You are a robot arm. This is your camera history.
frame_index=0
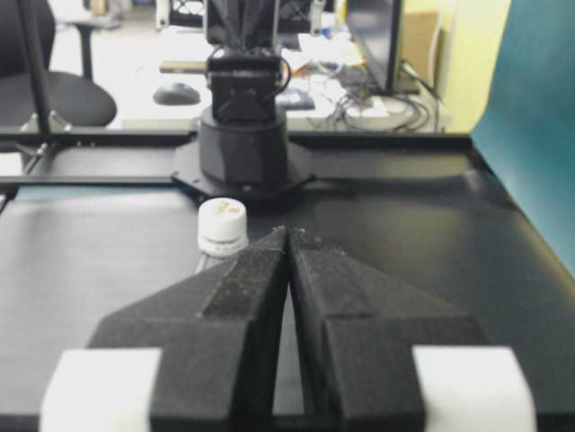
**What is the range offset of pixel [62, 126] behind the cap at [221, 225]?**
23.5 inches

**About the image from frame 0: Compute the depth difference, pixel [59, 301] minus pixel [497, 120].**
-11.5 inches

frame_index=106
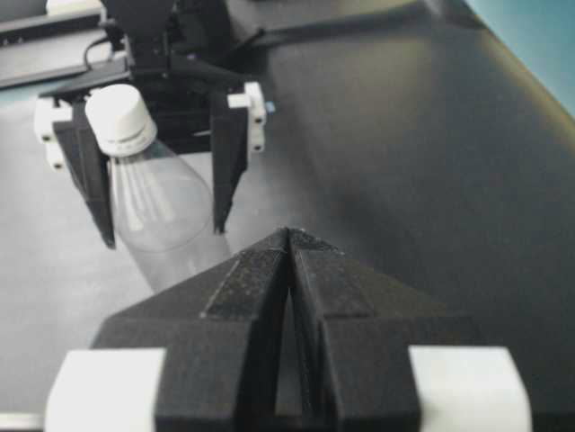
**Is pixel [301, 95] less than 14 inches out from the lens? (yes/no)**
No

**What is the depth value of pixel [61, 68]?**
30.2 inches

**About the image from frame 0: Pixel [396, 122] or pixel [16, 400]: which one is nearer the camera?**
Pixel [16, 400]

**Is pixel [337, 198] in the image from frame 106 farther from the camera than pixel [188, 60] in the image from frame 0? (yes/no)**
No

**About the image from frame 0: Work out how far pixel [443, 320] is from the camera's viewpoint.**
3.0 inches

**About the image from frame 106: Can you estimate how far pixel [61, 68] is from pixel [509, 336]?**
25.3 inches

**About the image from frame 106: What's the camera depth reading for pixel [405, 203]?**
20.1 inches

